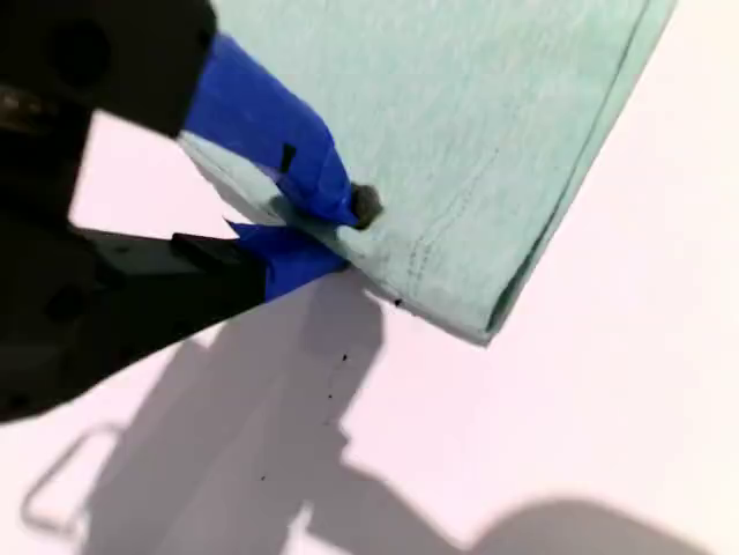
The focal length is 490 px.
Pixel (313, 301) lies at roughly 14 cm from the camera.
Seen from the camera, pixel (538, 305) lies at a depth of 11 cm.
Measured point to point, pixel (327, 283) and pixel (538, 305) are 6 cm apart.
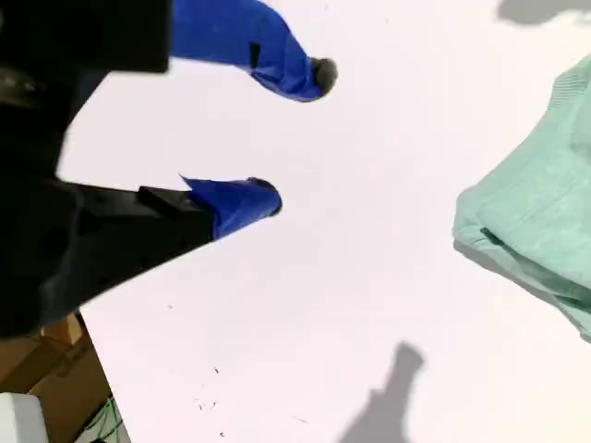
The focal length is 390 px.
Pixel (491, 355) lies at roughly 18 cm from the camera.
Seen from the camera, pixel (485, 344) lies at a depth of 18 cm.
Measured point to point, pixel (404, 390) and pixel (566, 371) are 7 cm apart.
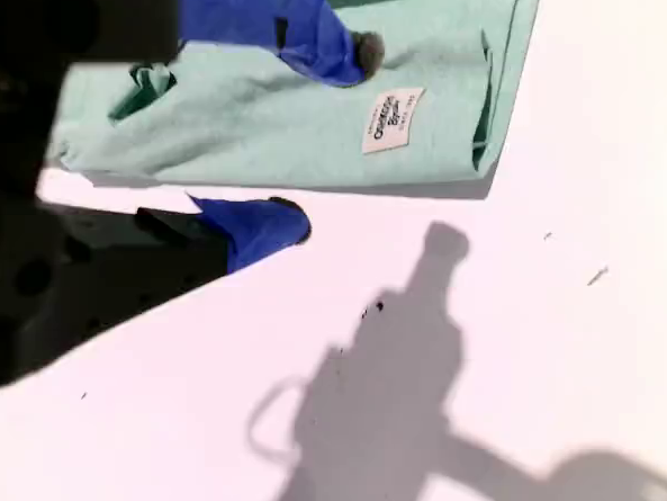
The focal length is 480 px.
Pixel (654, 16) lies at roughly 13 cm from the camera.
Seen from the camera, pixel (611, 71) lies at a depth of 14 cm.
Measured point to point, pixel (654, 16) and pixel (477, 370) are 12 cm apart.
